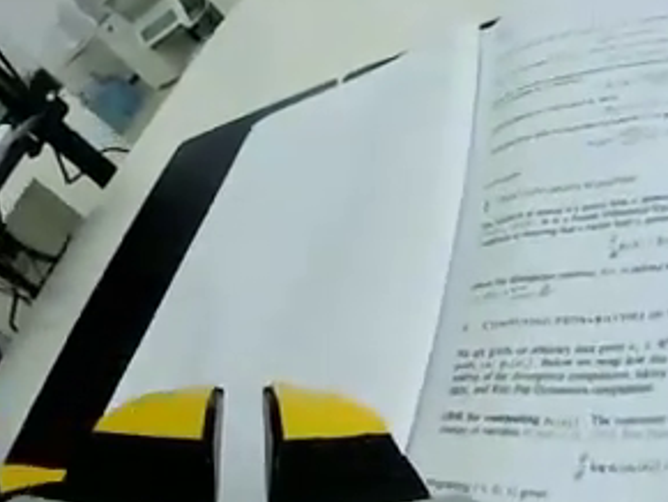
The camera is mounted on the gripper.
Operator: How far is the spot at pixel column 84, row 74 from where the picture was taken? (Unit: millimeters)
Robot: 3545 mm
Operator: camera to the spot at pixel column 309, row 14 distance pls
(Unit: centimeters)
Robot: 42.6 cm
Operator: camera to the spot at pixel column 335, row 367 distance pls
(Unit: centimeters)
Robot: 17.1 cm
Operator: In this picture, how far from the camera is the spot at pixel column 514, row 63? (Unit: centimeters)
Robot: 19.5 cm
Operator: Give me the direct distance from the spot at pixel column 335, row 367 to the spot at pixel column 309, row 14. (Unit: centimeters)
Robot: 36.8 cm
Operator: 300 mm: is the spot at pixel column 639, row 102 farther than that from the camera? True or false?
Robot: False
